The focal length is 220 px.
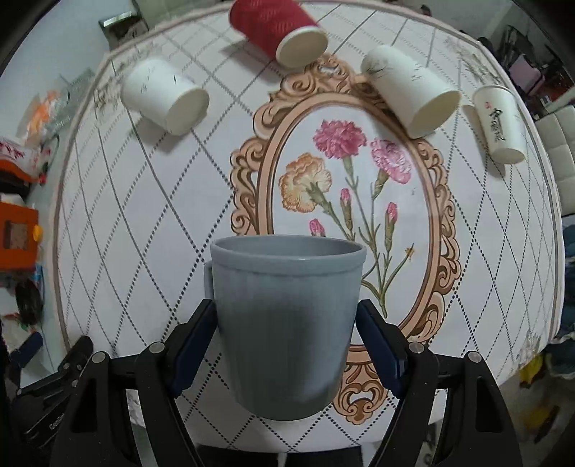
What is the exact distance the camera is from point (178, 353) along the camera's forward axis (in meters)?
0.07

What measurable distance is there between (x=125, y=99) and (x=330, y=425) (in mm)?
397

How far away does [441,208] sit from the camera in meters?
0.17

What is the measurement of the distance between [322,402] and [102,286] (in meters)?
0.25

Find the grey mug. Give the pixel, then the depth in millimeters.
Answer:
(285,316), 82 millimeters

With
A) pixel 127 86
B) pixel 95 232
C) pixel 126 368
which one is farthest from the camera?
pixel 95 232

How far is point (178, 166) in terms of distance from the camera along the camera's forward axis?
192 millimetres

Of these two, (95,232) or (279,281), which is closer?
(279,281)

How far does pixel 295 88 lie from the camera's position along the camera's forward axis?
7.53 inches

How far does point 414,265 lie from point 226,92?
26.0cm

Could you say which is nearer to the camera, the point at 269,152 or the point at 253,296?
the point at 253,296

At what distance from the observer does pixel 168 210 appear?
0.19 metres

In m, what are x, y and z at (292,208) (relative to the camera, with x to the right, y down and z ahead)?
(0.006, -0.029, 0.182)

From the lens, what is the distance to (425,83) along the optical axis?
11.9 centimetres

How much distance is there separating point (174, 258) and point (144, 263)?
1.55 inches

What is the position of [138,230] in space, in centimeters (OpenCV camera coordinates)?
(-15.1, -1.4, 19.0)

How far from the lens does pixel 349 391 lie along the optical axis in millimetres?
167

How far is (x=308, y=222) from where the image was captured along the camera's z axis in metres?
0.18
